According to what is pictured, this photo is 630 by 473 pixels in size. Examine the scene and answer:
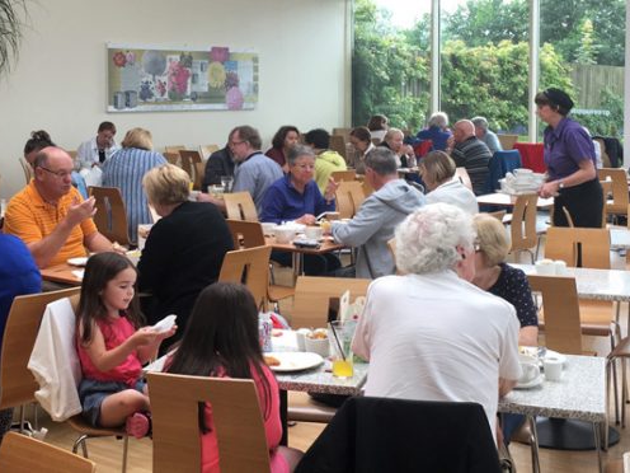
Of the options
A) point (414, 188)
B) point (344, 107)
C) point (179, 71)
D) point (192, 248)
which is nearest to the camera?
point (192, 248)

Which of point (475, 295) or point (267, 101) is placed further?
point (267, 101)

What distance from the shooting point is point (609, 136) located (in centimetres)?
1535

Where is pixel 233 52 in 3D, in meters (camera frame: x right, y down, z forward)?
(-1.09, -2.43, 15.90)

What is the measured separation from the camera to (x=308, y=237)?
7268mm

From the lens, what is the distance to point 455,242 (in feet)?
11.2

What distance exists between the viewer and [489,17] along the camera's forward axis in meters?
16.6

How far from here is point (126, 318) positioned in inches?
174

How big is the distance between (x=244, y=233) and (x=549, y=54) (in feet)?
33.8

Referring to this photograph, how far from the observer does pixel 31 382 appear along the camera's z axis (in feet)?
14.8

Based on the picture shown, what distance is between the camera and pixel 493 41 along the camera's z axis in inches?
656

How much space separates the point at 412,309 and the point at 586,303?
10.4 ft

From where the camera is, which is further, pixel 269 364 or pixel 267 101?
pixel 267 101

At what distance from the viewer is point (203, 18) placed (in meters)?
15.4

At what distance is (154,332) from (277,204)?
4044 mm

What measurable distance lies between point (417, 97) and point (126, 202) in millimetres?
9669

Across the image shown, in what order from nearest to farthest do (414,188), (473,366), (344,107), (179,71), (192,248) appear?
(473,366), (192,248), (414,188), (179,71), (344,107)

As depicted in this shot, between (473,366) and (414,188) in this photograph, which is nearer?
(473,366)

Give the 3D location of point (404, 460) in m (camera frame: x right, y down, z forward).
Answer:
(0.22, 0.55, 2.96)

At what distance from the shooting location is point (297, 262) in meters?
7.90

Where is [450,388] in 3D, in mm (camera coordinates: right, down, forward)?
(365, 412, 3294)

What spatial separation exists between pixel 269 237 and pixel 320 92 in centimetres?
1032

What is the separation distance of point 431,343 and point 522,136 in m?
13.7
